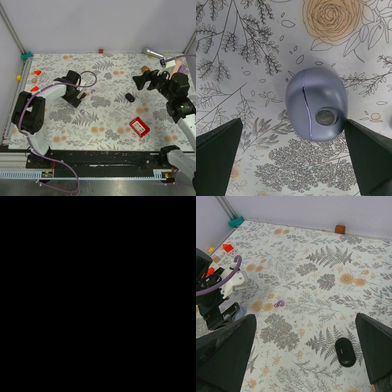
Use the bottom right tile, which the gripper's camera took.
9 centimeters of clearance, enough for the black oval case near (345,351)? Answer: yes
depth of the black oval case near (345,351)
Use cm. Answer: 39.3 centimeters
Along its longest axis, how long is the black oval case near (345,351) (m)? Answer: 0.066 meters
